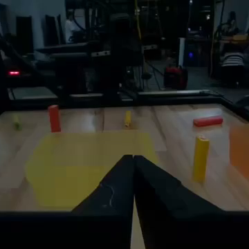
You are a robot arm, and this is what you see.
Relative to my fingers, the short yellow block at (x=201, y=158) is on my right.
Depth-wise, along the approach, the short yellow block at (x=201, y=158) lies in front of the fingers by 22.6cm.
